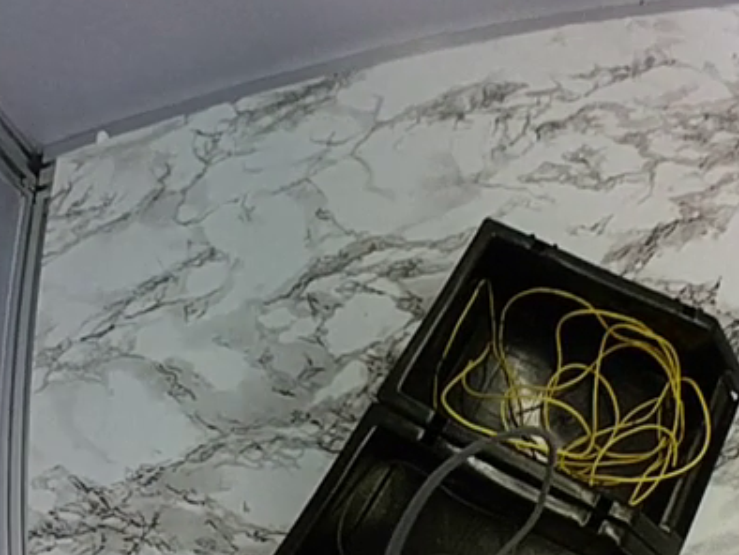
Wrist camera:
the surface at (119, 415) z distance from camera - 41.6 cm.
the surface at (610, 379)-the surface at (77, 327) closer to camera - The surface at (610, 379).
the surface at (120, 32) depth estimate - 49.7 cm.
the surface at (736, 330) depth from viewpoint - 37.1 cm.
camera range to the surface at (715, 42) - 49.6 cm.
the surface at (259, 51) depth from viewpoint - 54.6 cm.
